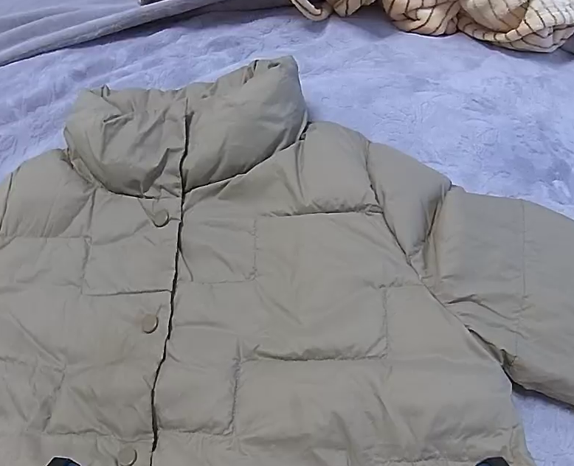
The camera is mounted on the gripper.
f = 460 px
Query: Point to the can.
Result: I can't answer that: there isn't a can in the photo.
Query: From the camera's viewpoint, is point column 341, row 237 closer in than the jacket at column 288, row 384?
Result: No.
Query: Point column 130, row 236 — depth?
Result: 38.1 centimeters.
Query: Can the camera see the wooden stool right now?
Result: No.
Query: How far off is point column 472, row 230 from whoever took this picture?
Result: 33.1 centimeters.
